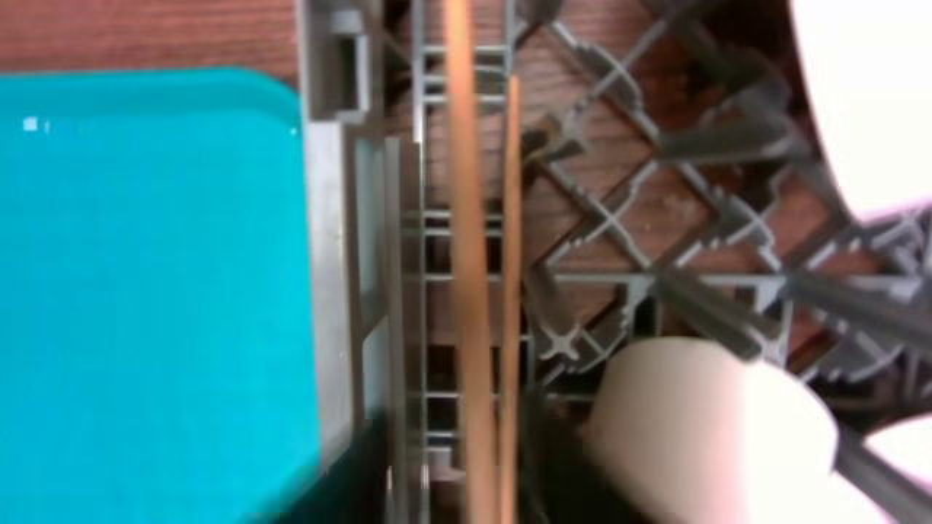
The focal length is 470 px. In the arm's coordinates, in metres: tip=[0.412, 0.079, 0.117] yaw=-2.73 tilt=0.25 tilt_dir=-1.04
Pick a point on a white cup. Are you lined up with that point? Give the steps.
White cup: at (714, 437)
Going straight down, the gripper lands at: (471, 290)
Offset right in the image ≈ 0.070 m
Offset up in the image ≈ -0.022 m
Image right, in the arm's axes = (cos(yaw), sin(yaw)) = (cos(-2.73), sin(-2.73)) = (-0.916, -0.400)
Image up, in the arm's axes = (-sin(yaw), cos(yaw)) = (0.400, -0.916)
Move = offset right × image right + offset up × image up = 0.070 × (-0.916, -0.400) + (-0.022) × (0.400, -0.916) = (-0.073, -0.008) m
New position = tip + move = (0.412, 0.079) + (-0.073, -0.008) = (0.339, 0.071) m
Length of the move = √((-0.073)² + (-0.008)²) = 0.073 m
Lined up (within 0.02 m)? 0.073 ≥ 0.02, so no
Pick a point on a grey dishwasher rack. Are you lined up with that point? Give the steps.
Grey dishwasher rack: at (328, 291)
Going straight down, the gripper lands at: (471, 290)
Offset right in the image ≈ -0.032 m
Offset up in the image ≈ 0.024 m
Image right, in the arm's axes = (cos(yaw), sin(yaw)) = (cos(-2.73), sin(-2.73)) = (-0.916, -0.400)
Image up, in the arm's axes = (-sin(yaw), cos(yaw)) = (0.400, -0.916)
Move = offset right × image right + offset up × image up = -0.032 × (-0.916, -0.400) + 0.024 × (0.400, -0.916) = (0.039, -0.009) m
New position = tip + move = (0.412, 0.079) + (0.039, -0.009) = (0.451, 0.070) m
Length of the move = √(0.039² + (-0.009)²) = 0.040 m
Lined up (within 0.02 m)? 0.040 ≥ 0.02, so no
